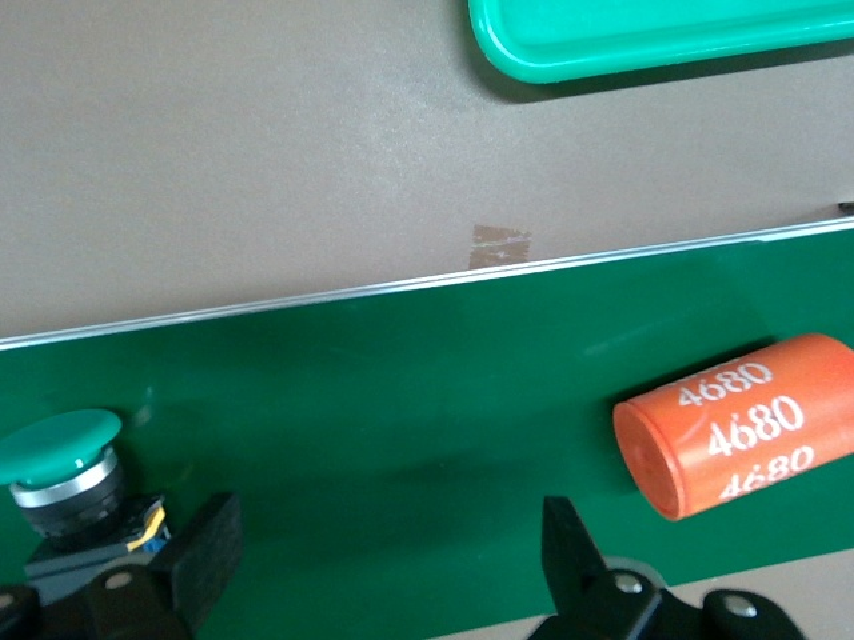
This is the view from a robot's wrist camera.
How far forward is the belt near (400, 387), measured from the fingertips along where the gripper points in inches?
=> 1.4 inches in the pointing direction.
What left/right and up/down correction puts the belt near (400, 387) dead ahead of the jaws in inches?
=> Shift it 0.0 inches to the right and 1.2 inches up.
